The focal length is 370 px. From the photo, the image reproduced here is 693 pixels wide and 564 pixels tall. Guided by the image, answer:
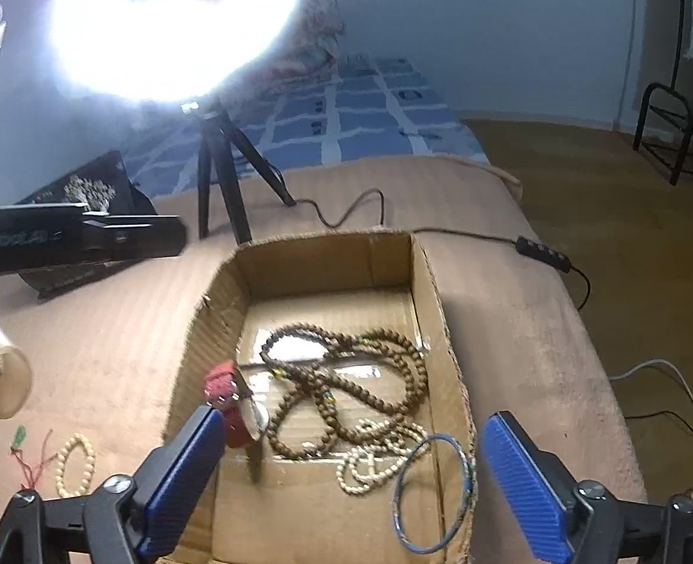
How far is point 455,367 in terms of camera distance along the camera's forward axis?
208 millimetres

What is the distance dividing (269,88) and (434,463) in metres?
1.10

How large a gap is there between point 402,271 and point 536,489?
267 millimetres

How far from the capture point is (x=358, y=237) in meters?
0.31

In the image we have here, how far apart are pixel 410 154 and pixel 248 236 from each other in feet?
1.06

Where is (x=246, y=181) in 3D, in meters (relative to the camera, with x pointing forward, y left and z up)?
(0.555, 0.158, 0.161)

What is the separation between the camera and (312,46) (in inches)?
36.31

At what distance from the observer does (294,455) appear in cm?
23.4

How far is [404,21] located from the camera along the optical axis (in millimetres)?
1252

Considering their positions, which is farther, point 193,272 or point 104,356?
point 193,272

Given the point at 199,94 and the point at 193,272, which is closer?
the point at 199,94

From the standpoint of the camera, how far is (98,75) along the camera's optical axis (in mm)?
275

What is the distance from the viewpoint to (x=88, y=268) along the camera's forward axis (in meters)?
0.42

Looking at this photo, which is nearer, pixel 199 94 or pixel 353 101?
pixel 199 94

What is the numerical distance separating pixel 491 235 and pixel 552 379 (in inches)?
7.47

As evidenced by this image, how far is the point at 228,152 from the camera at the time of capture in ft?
1.17

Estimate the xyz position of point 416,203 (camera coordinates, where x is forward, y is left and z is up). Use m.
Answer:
(0.454, -0.088, 0.101)

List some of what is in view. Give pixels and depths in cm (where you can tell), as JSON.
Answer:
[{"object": "short pale bead bracelet", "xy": [76, 465]}, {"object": "ribbed tan blanket", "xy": [109, 336], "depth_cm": 35.3}, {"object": "ring light", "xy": [184, 1]}, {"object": "shallow cardboard box", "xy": [435, 314], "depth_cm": 24.9}, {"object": "dark tripod", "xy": [223, 174], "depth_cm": 36.2}, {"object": "red strap watch", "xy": [229, 402], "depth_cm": 21.4}]
